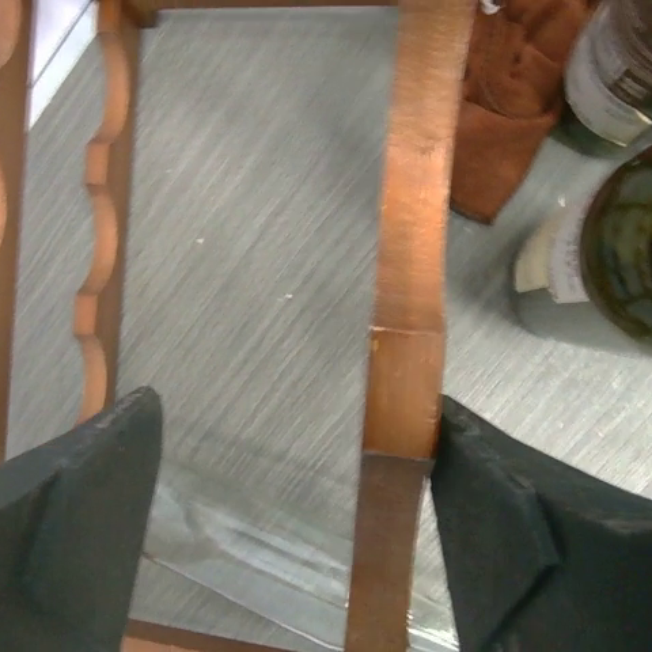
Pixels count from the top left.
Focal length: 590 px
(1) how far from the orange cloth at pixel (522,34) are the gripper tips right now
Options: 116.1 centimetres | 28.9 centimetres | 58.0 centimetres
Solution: 28.9 centimetres
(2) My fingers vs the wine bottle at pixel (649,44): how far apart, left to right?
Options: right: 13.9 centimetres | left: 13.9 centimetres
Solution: right: 13.9 centimetres
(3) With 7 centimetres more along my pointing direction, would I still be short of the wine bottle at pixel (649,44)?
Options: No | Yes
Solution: Yes
